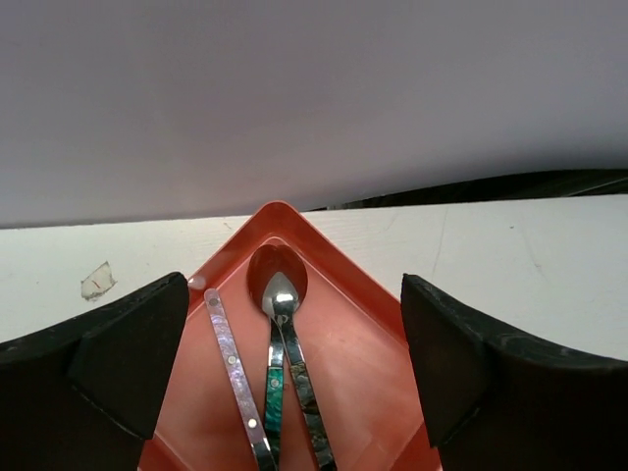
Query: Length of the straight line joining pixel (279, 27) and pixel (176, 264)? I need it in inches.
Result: 8 inches
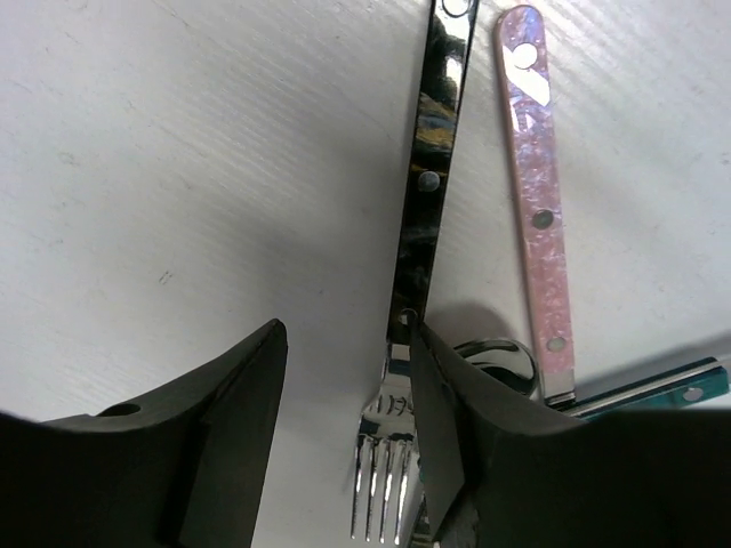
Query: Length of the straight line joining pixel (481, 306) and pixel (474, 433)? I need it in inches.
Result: 4 inches
